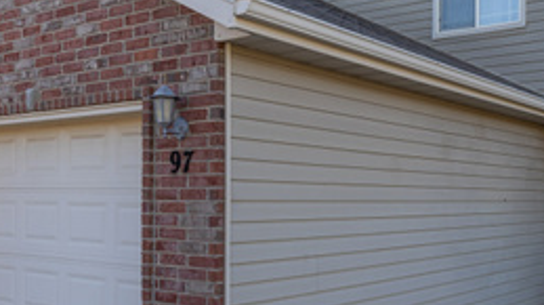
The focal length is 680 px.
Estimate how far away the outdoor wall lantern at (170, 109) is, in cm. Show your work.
Edges: (161, 85), (180, 141)
Physical size: about 37.4 cm
Size in the image = sqrt((180 - 161)^2 + (141 - 85)^2) = 59 px
Distance = focal length * physical size / size in the image = 680 * 37.4 / 59 = 431.1 cm
